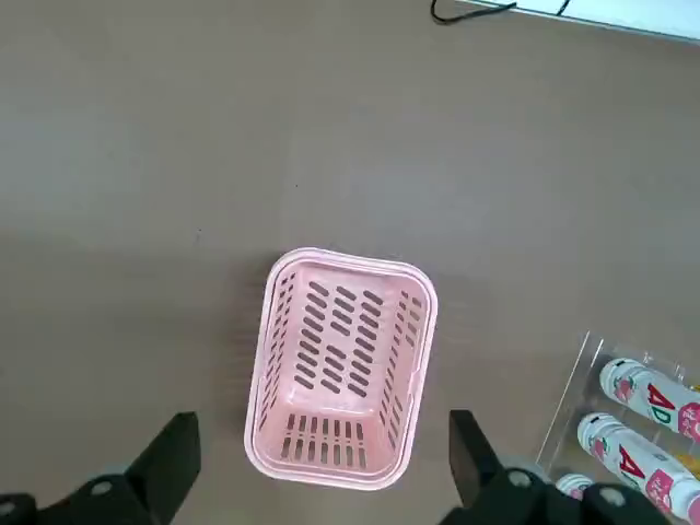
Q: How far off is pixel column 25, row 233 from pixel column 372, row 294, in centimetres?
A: 51.3 centimetres
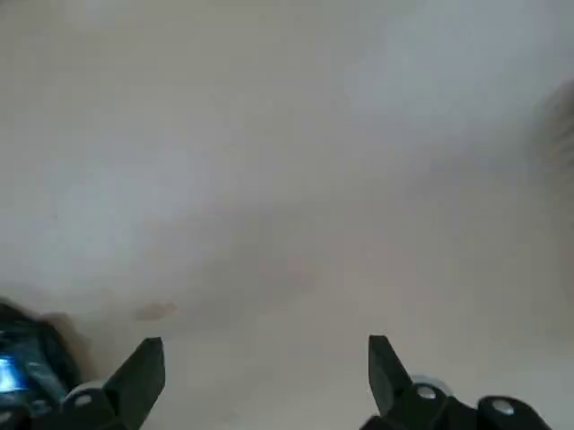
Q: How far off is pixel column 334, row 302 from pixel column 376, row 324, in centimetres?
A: 6.4 centimetres
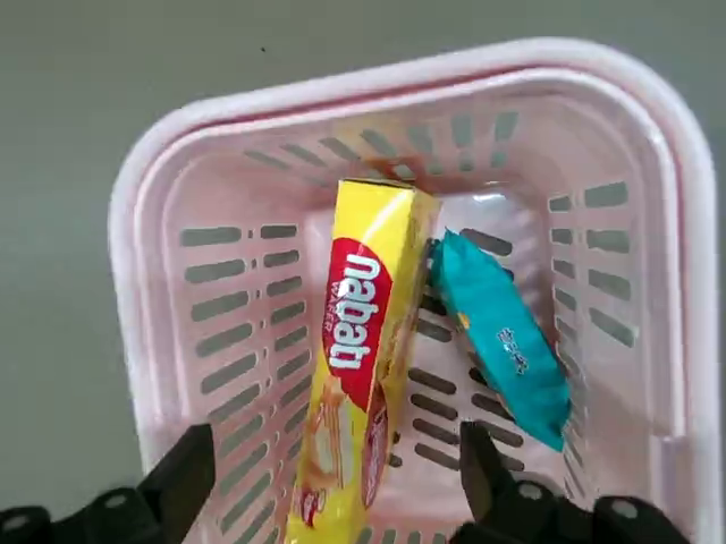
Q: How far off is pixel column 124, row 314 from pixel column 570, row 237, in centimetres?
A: 20.2 centimetres
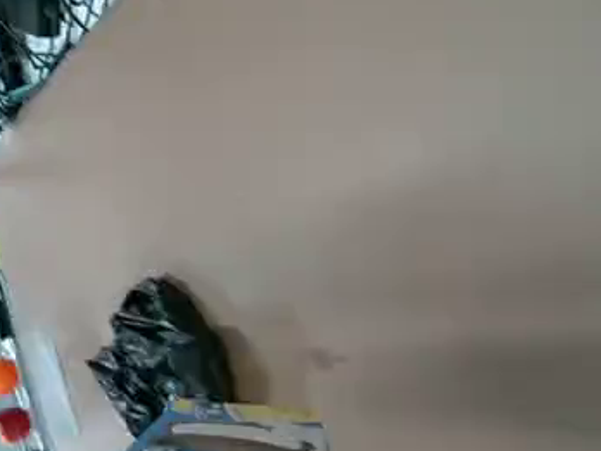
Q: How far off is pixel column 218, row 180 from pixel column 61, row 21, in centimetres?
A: 43.5 centimetres
